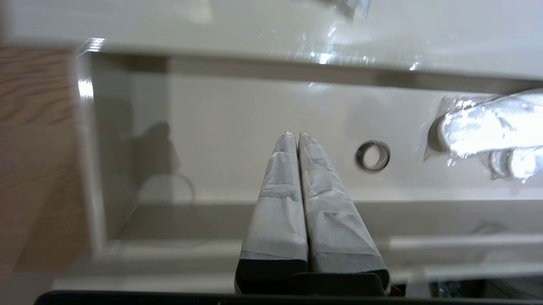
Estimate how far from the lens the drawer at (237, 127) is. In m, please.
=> 0.541 m
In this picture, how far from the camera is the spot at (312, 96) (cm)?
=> 54.6 cm
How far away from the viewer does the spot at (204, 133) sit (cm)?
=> 53.6 cm
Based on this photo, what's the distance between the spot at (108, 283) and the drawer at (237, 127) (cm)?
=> 32.4 cm
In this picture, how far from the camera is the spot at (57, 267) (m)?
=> 0.961 m
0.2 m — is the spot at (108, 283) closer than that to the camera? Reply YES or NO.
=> NO
